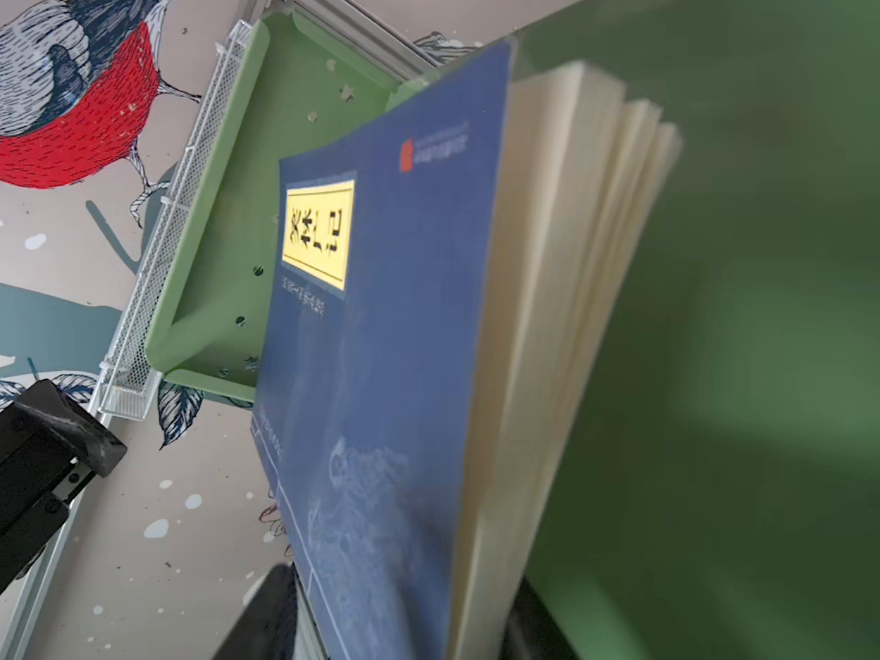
Is the cartoon book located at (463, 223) closer to the camera or farther from it than the yellow label?
[A] farther
[B] closer
-> [B]
With respect to the yellow label, is the cartoon book on the right or the left as seen in the photo?
[A] right
[B] left
-> [A]
Down or up — which way should the gripper shift in the frame to approach the yellow label?
[A] down
[B] up
-> [B]
